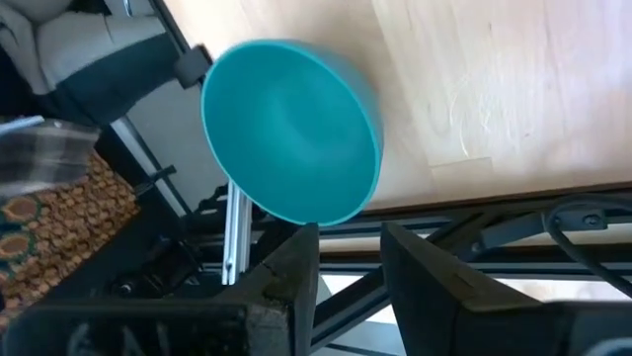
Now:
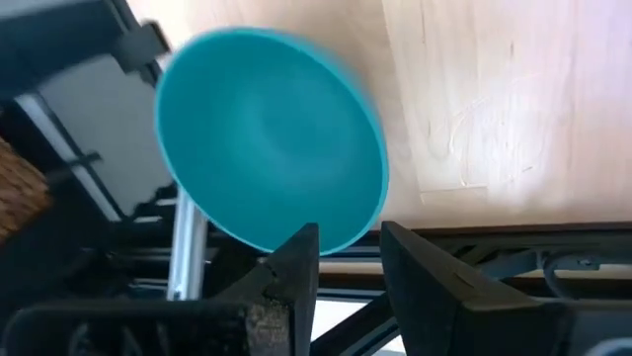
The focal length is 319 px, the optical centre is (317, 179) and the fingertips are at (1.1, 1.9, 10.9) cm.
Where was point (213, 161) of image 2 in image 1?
[252, 153]
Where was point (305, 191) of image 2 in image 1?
[326, 174]
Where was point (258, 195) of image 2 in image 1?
[290, 179]
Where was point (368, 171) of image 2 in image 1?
[367, 156]
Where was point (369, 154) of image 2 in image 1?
[366, 141]
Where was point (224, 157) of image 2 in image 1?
[261, 150]
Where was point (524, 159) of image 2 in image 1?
[521, 127]
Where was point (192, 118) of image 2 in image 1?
[232, 118]
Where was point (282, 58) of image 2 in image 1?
[294, 62]
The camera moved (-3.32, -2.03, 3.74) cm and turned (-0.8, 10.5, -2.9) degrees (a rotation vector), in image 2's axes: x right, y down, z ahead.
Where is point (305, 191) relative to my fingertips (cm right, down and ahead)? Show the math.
Match in image 1: (326, 174)
Lens distortion: small
Corrected for the turn = (326, 174) rotated by (0.8, -10.5, 2.9) degrees = (268, 168)
Shift in x = 268 - 305 = -37 px
Pixels from centre = 268 - 317 = -49 px
Depth = (focal length · move right - pixels from centre · move ahead) / shift = (319 · (-3.32) - (-49) · 3.74) / (-37) = (-1059.08 - (-183.26)) / (-37) = -875.82 / (-37) = 23.7 cm
Right of the camera = (x - centre x) · depth / focal length = (305 - 317) · 23.7 / 319 = -0.9 cm
Down from the camera = (y - centre y) · depth / focal length = (191 - 179) · 23.7 / 319 = 0.9 cm
From the fingertips = (right, down, depth) - fingertips = (-0.9, 0.9, 23.7) - (1.1, 1.9, 10.9) = (-2.0, -1.0, 12.8) cm
Is that point where the fingertips would close? no
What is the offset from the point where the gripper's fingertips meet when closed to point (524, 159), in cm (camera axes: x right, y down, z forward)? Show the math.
Match in image 1: (521, 127)
Lens distortion: small
Corrected for the turn = (521, 127) rotated by (0.8, -10.5, 2.9) degrees = (449, 135)
Shift in x = 449 - 524 = -75 px
Pixels from centre = 449 - 317 = 132 px
Depth = (focal length · move right - pixels from centre · move ahead) / shift = (319 · (-3.32) - 132 · 3.74) / (-75) = (-1059.08 - 493.68) / (-75) = -1552.76 / (-75) = 20.7 cm
Right of the camera ≈ 13.6 cm
Down from the camera ≈ -1.3 cm
From the fingertips = (right, down, depth) - fingertips = (13.6, -1.3, 20.7) - (1.1, 1.9, 10.9) = (12.5, -3.2, 9.8) cm
Is that point where the fingertips would close? no
